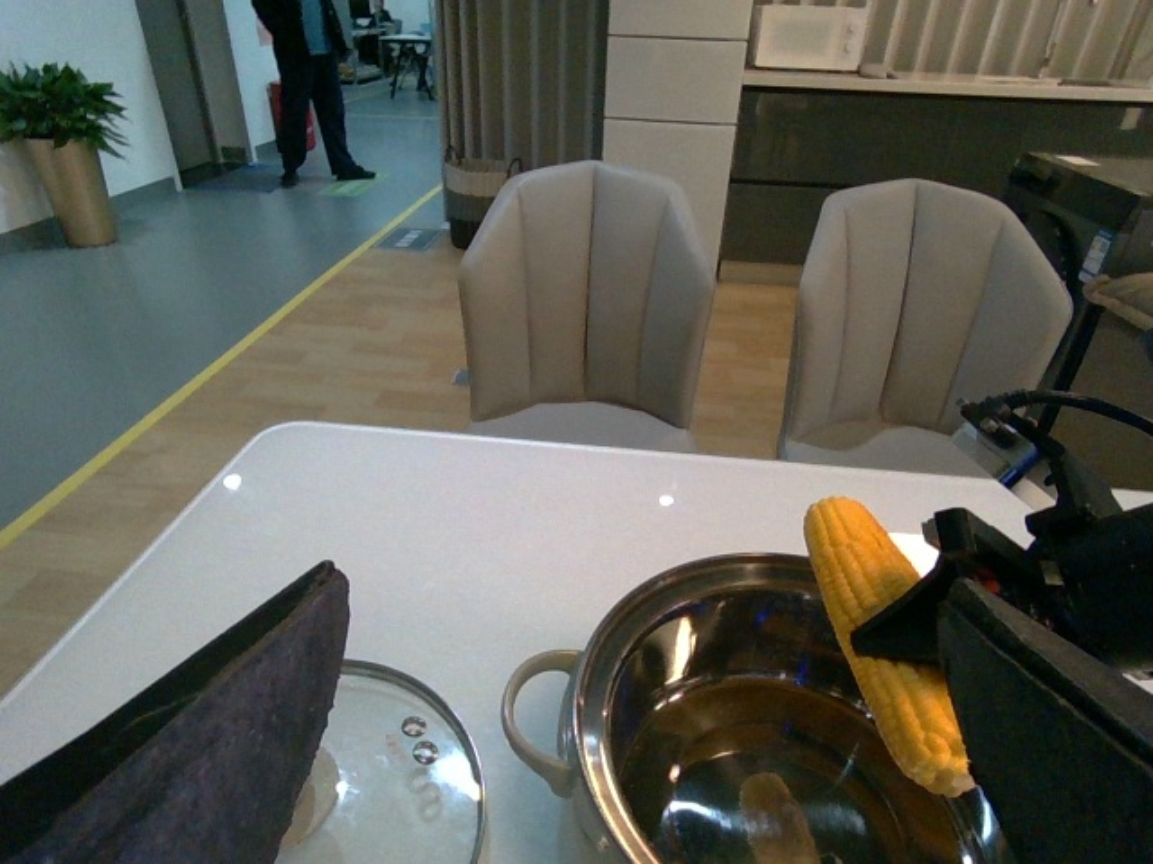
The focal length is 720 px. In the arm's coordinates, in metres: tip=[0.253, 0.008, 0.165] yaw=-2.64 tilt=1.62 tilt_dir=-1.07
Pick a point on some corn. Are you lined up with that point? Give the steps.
Corn: pixel (860, 569)
Where the gripper would land, going straight down: below the image
Error right in the image ~ 0.126 m
Error up in the image ~ 0.185 m
Image right, in the arm's axes = (cos(yaw), sin(yaw)) = (cos(-2.64), sin(-2.64)) = (-0.877, -0.481)
Image up, in the arm's axes = (-sin(yaw), cos(yaw)) = (0.481, -0.877)
Move = error right * image right + error up * image up = 0.126 * (-0.877, -0.481) + 0.185 * (0.481, -0.877) = (-0.022, -0.223) m
Target = tip + move = (0.253, 0.008) + (-0.022, -0.223) = (0.231, -0.215) m
Distance to move = sqrt((-0.022)**2 + (-0.223)**2) = 0.224 m
Lined up (within 0.02 m)? 0.224 >= 0.02, so no
